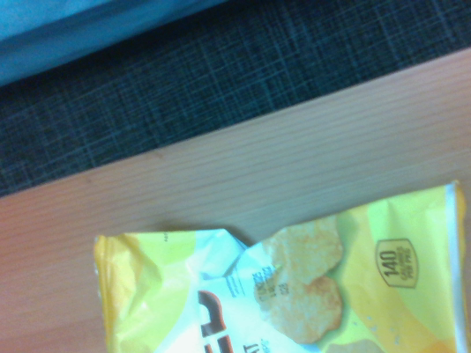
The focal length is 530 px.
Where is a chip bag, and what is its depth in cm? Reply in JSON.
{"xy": [338, 316], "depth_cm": 21.2}
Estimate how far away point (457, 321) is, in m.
0.174
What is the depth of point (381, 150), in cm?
22.9
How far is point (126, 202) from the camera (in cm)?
25.5
